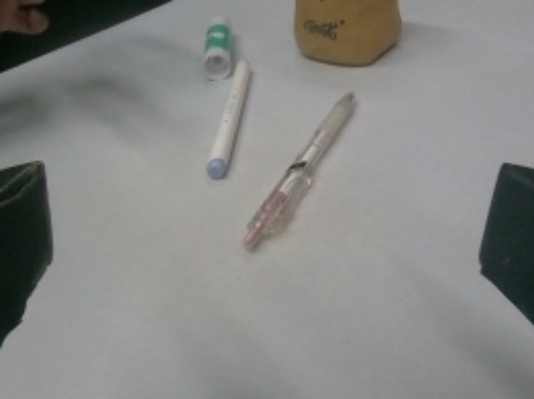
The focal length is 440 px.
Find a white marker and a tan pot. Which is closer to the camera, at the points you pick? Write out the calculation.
White marker: pixel (219, 159), depth ≈ 27.5 cm
Tan pot: pixel (347, 11), depth ≈ 32.5 cm
Compare the depths: 27.5 < 32.5
Closer: white marker
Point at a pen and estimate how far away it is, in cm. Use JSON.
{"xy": [276, 210], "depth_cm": 23.3}
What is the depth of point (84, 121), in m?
0.383
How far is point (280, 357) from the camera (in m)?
0.175
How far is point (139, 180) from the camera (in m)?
0.295
